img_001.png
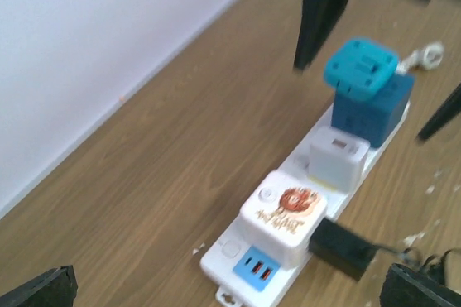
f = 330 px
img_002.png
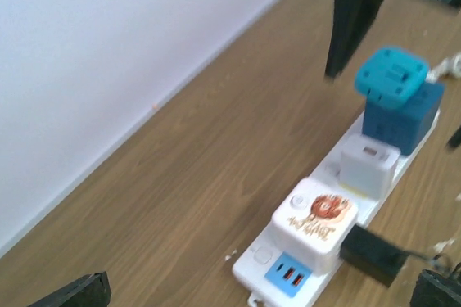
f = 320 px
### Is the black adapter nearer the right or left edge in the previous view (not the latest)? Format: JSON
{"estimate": "right"}

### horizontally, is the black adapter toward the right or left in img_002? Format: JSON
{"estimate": "right"}

